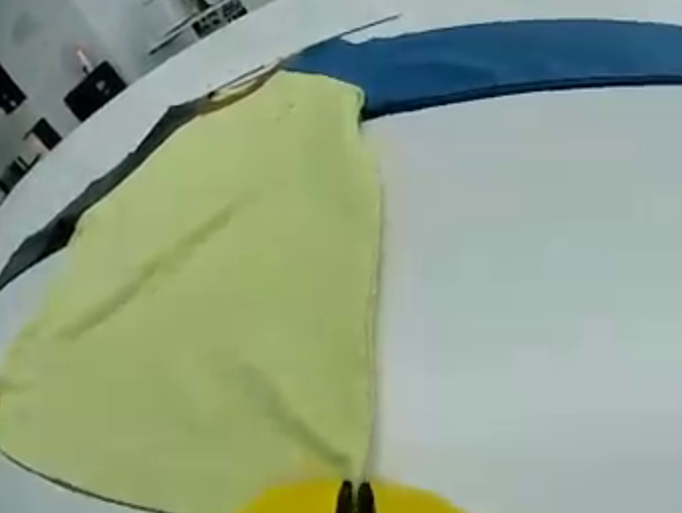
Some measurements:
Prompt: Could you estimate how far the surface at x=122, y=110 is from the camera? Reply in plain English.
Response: I'd say 83.8 centimeters.

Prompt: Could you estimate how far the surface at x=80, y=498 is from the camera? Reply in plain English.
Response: I'd say 15.4 centimeters.

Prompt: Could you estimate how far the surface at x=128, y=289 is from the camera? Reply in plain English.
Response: I'd say 25.1 centimeters.

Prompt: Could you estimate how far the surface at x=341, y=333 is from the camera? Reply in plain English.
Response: I'd say 15.3 centimeters.

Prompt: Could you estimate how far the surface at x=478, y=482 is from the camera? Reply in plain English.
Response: I'd say 10.0 centimeters.

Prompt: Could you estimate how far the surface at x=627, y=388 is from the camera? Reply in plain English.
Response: I'd say 9.5 centimeters.

